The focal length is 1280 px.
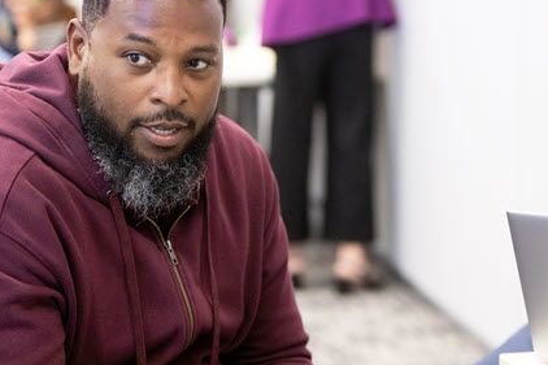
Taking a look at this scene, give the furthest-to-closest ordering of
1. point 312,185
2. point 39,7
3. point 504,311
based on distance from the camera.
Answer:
point 39,7, point 312,185, point 504,311

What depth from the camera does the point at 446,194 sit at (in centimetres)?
422

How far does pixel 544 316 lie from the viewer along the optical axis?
162 cm

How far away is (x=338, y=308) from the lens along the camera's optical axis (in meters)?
4.53

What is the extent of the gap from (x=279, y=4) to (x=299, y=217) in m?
0.81

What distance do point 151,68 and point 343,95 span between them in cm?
307

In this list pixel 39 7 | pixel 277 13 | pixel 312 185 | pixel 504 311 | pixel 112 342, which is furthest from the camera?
pixel 39 7

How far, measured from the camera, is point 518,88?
139 inches

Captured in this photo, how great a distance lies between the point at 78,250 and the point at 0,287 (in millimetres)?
129

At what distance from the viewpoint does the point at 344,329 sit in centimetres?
426

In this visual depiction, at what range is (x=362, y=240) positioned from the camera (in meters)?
4.78

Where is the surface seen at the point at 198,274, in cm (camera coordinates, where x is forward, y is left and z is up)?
(176, 10, -13)

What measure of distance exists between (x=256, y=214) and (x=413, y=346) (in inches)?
89.6

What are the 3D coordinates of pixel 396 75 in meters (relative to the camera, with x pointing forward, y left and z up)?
(4.83, -0.46, 0.40)

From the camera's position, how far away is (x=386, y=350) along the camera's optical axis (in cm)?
403

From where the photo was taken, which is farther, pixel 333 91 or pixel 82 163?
pixel 333 91

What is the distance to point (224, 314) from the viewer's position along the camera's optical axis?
1.79 meters

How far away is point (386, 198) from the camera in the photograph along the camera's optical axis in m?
5.08

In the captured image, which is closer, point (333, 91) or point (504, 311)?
point (504, 311)

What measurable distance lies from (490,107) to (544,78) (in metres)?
0.41

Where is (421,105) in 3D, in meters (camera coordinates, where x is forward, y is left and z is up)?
(4.48, -0.52, 0.27)

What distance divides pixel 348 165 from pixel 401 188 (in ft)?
0.73

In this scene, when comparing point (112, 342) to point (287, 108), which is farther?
point (287, 108)
